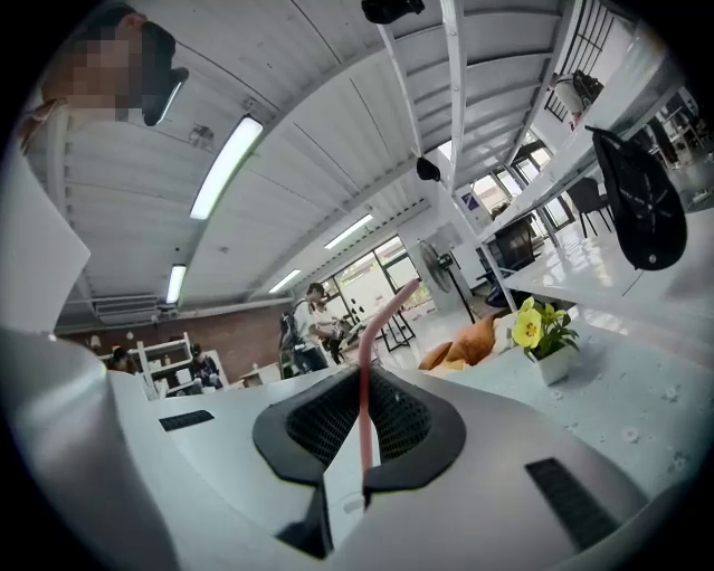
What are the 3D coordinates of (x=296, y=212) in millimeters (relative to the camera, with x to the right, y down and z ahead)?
(-1043, -1248, 2689)

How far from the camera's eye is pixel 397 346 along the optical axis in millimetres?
3175

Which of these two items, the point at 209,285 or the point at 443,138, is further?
the point at 209,285

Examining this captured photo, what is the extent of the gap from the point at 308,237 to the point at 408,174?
2.40m

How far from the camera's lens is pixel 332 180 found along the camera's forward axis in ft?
7.71

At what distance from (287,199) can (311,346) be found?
83.90 inches

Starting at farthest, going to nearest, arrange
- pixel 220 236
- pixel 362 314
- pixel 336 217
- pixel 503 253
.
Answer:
pixel 362 314 > pixel 336 217 > pixel 220 236 > pixel 503 253

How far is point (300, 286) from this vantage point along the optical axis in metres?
4.73

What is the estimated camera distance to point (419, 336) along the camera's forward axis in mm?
3103

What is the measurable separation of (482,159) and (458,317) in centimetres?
266.4

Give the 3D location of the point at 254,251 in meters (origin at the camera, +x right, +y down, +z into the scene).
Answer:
(-2.054, -0.665, 3.052)

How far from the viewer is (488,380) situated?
288 mm

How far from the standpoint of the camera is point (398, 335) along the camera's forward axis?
3.92 metres

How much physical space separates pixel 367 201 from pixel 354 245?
184.9 cm

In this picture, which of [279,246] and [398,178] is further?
[279,246]

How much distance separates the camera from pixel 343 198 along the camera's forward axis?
9.447 feet

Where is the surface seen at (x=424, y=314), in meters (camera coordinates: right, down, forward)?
(1.702, 0.743, 4.076)

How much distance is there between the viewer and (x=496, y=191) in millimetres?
3287

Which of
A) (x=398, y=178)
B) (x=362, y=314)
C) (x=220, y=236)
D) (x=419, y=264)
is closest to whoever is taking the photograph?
(x=220, y=236)

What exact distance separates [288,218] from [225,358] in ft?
12.08

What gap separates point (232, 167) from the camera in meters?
1.14

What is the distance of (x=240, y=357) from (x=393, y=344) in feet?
12.68

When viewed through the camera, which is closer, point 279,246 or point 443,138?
point 443,138
